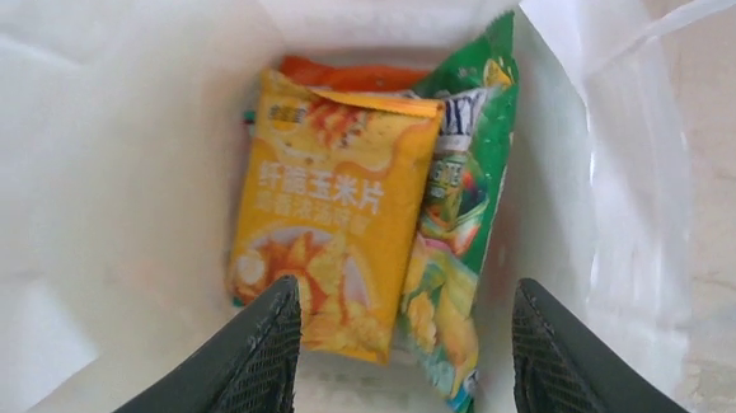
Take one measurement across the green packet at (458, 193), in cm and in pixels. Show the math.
Physical span ~ 15.6 cm
Opposite edges: (445, 396), (468, 44)
Span in the image = sqrt((468 - 445)**2 + (396 - 44)**2) = 353 px
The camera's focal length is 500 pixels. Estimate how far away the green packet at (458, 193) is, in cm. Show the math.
Depth = focal length * physical span / span in the image = 500 * 15.6 / 353 = 22.1 cm
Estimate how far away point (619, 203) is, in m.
0.153
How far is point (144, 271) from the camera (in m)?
0.226
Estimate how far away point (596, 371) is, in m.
0.064
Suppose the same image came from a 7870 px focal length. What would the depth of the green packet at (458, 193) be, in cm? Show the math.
Depth = focal length * physical span / span in the image = 7870 * 15.6 / 353 = 347.8 cm
